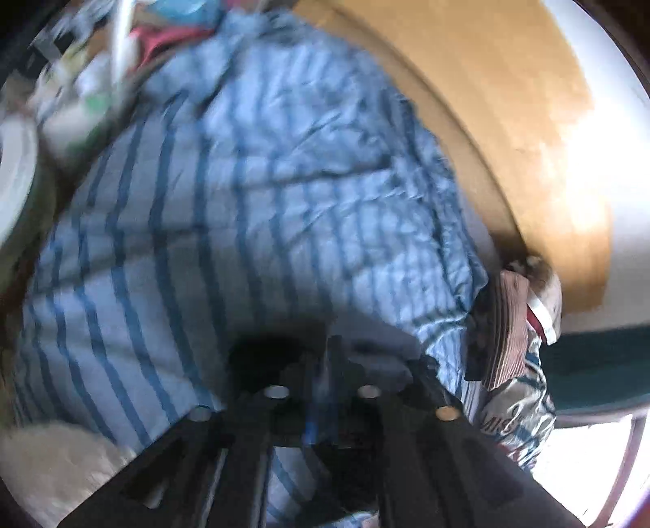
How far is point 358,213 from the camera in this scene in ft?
1.046

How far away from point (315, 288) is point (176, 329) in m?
0.154

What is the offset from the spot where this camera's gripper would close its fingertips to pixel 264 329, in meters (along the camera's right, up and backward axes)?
(-0.056, -0.015, -0.112)

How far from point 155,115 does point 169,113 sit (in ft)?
0.059

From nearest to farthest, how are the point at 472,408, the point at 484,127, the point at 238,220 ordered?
the point at 238,220, the point at 484,127, the point at 472,408

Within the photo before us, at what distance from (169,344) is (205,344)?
0.034 metres

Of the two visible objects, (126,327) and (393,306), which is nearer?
(126,327)

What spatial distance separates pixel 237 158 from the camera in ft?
0.738

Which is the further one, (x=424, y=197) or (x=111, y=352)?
(x=424, y=197)

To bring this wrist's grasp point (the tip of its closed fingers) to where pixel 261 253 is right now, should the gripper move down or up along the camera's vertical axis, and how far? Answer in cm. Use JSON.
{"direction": "up", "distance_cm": 6.0}

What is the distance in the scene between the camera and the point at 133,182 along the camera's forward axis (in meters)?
0.170

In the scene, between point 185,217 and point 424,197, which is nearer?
point 185,217

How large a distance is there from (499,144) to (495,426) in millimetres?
725

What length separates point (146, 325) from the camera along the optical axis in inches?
6.85

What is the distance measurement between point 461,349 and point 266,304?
0.463 m

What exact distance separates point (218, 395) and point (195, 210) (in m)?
0.174

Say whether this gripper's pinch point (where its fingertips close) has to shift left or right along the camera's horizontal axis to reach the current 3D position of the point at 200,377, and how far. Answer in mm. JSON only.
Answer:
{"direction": "left", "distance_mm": 110}

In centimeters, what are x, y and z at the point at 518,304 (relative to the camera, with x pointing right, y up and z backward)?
(48.5, -6.3, -48.0)

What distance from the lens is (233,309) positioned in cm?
22.4

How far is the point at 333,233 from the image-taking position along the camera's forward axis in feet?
0.975

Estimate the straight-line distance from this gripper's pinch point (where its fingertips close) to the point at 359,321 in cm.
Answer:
19.1

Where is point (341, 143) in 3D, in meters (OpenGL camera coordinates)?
(0.027, 0.181, -0.301)

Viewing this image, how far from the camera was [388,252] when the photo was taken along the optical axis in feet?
1.158

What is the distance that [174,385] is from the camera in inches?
7.23

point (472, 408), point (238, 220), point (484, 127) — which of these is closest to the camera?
point (238, 220)

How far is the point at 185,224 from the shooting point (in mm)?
197

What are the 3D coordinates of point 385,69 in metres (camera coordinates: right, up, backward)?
(0.118, 0.387, -0.334)
